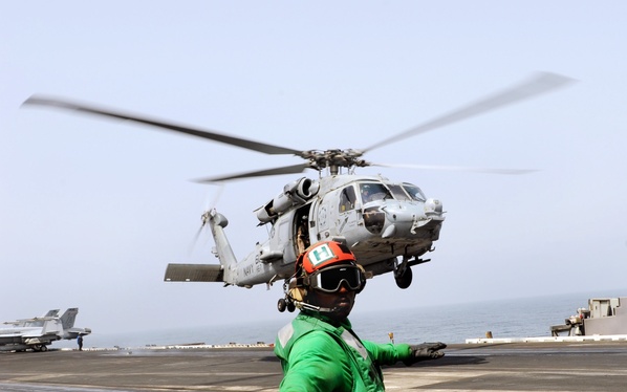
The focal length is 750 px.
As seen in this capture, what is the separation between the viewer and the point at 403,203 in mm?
21234

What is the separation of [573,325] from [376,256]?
15.4 metres

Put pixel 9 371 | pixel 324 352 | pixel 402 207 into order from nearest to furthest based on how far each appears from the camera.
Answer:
1. pixel 324 352
2. pixel 402 207
3. pixel 9 371

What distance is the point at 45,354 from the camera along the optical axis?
5152cm

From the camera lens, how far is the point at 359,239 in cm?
2147

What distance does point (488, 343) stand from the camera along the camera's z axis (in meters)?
31.0

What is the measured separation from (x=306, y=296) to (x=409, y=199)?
17.9 metres

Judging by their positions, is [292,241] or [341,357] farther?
[292,241]

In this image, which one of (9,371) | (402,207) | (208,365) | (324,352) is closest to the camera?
(324,352)

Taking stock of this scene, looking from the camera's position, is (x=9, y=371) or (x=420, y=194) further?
(x=9, y=371)

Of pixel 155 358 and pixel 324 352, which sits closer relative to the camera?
pixel 324 352

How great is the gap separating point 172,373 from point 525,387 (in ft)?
44.0

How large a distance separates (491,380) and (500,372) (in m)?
1.64

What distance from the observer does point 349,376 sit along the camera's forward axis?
3667 mm

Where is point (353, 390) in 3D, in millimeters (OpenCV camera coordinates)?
(197, 948, 3673)

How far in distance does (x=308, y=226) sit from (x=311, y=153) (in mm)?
2358

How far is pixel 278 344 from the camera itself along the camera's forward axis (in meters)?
3.82

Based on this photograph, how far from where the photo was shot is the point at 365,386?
3.77m

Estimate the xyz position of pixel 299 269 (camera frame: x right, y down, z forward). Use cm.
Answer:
(-8, 40, 405)

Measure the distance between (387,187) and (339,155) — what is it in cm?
264

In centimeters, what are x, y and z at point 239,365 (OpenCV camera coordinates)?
(-254, 583, 2595)

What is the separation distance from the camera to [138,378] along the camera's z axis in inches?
905

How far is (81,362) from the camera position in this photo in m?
36.2
